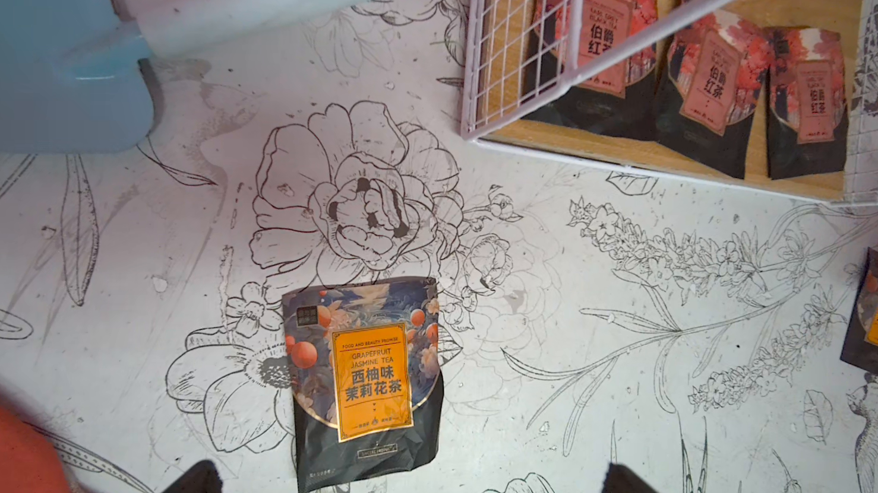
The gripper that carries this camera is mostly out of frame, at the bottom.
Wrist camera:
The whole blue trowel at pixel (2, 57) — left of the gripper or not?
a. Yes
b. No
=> a. Yes
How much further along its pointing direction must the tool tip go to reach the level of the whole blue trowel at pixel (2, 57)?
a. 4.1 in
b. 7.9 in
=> a. 4.1 in
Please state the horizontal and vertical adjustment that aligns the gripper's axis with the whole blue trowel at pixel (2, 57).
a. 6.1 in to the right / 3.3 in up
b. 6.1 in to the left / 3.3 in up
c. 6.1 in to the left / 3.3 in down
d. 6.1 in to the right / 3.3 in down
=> b. 6.1 in to the left / 3.3 in up
